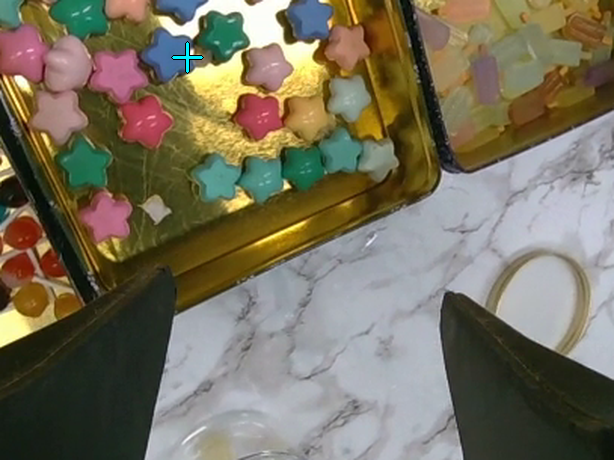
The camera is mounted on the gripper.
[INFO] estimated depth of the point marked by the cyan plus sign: 10.6 in
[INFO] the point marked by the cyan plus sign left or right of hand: left
